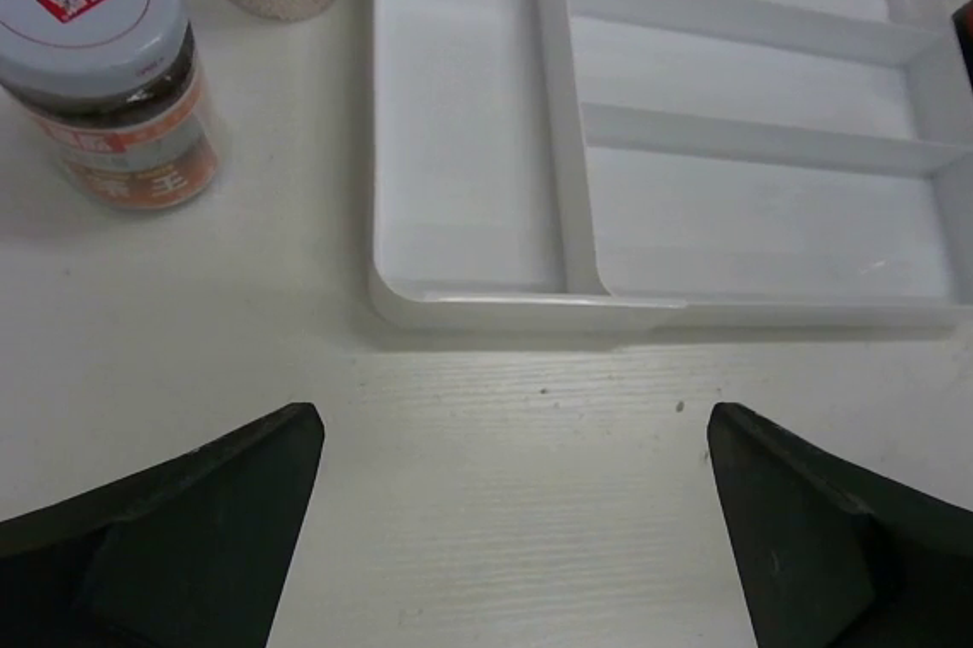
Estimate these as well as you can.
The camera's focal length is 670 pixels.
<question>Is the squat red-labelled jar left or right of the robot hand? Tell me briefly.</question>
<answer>Left, that's it.</answer>
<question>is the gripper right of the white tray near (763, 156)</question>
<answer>no</answer>
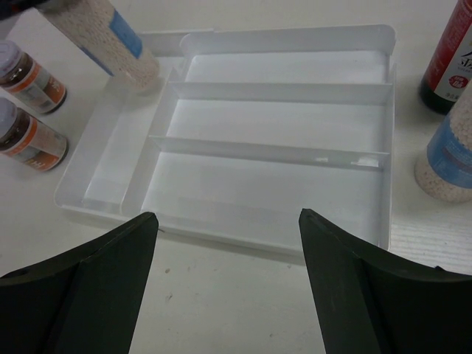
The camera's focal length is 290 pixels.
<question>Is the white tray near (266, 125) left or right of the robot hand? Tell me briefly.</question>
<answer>Right, that's it.</answer>
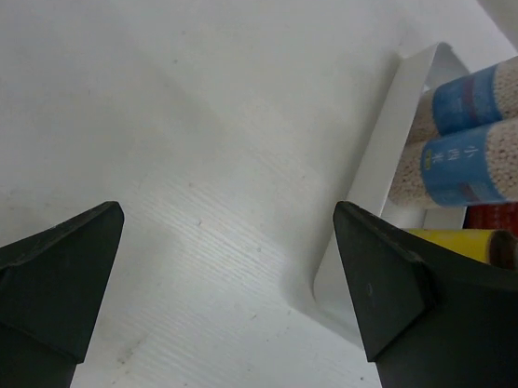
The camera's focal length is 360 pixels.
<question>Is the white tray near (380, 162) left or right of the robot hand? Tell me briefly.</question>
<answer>Right, that's it.</answer>
